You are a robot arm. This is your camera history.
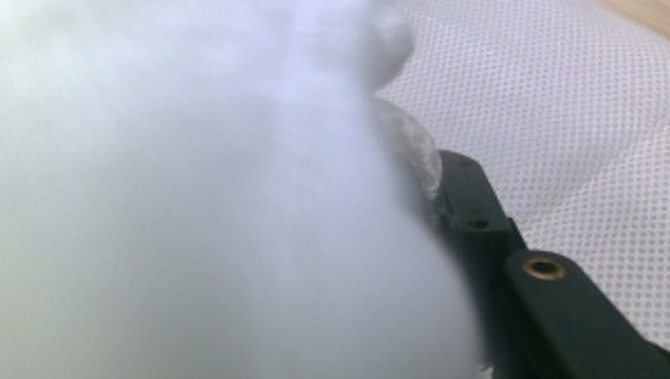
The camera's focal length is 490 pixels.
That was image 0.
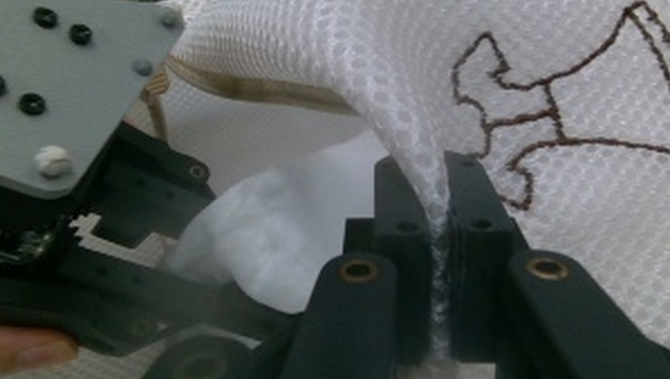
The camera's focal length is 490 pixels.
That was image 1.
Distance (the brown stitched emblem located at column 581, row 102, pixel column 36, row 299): 0.169 metres
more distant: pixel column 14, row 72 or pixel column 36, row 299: Pixel column 36, row 299
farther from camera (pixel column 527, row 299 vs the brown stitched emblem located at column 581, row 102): The brown stitched emblem located at column 581, row 102
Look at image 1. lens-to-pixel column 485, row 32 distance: 0.149 metres
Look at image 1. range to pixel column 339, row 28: 0.104 metres
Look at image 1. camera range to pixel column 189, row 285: 0.161 metres
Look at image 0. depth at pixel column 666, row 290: 0.191 metres
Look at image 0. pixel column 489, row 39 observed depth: 0.280 metres
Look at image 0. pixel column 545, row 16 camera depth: 0.279 metres
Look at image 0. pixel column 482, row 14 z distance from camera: 0.291 metres
